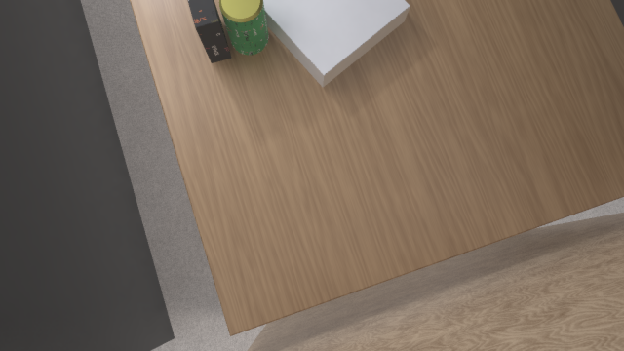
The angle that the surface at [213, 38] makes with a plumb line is 0 deg.
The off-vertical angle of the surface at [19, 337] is 0 deg.
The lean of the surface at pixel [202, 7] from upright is 90 deg.
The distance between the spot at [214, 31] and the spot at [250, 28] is 55 millimetres.
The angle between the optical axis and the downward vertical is 11 deg.
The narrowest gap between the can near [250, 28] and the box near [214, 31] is 6 millimetres.
